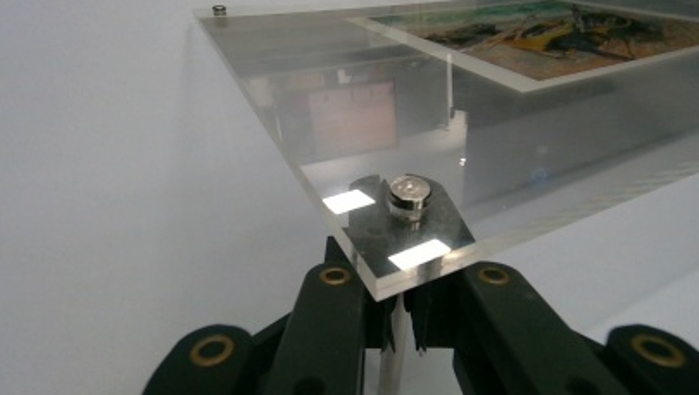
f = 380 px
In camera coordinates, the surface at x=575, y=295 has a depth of 13.2 centimetres.
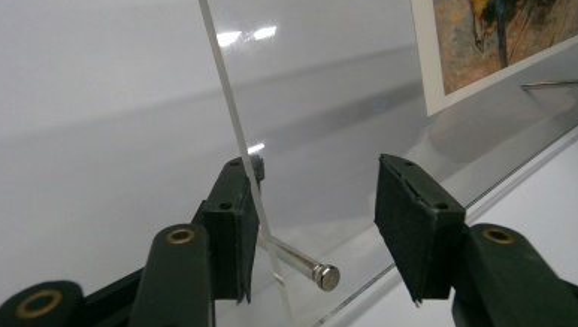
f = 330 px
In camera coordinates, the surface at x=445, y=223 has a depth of 7.1 centimetres.
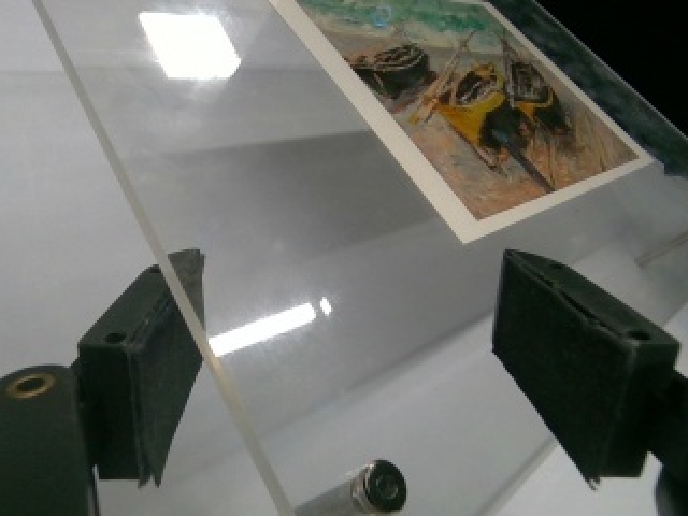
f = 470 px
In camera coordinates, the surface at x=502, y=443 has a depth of 17.5 centimetres.
